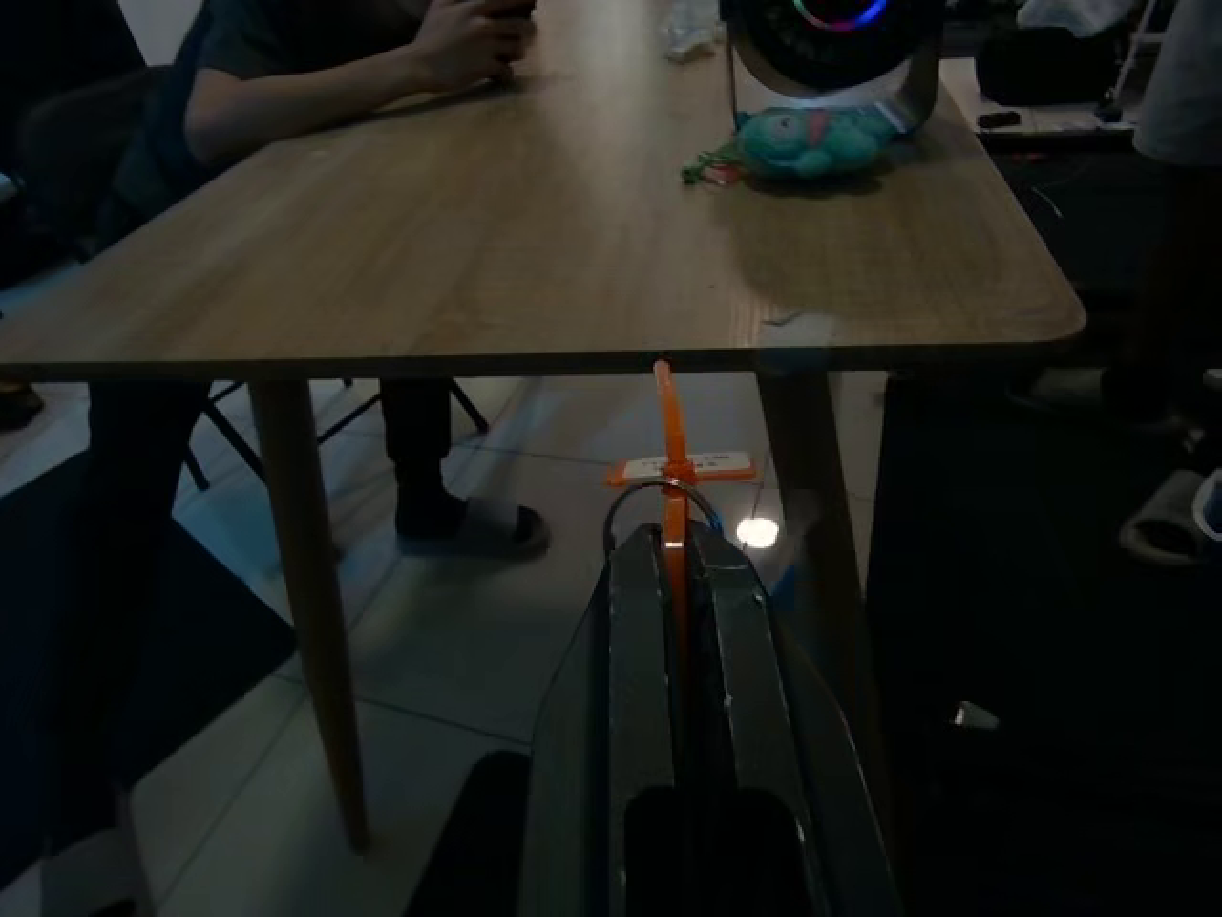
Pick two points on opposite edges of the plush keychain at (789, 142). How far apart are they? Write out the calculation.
Actual size ≈ 4.4 cm
Endpoints: (787, 107), (792, 179)
Size in pixels = √((792 − 787)² + (179 − 107)²) = 72 px
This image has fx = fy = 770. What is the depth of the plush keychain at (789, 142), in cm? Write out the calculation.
Depth = focal length × actual size / size in pixels = 770 × 4.4 / 72 = 47.1 cm
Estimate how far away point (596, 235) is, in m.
0.492
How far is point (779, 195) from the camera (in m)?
0.497
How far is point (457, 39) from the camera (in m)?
0.762
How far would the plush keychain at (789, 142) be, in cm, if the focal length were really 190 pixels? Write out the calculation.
Depth = focal length × actual size / size in pixels = 190 × 4.4 / 72 = 11.6 cm
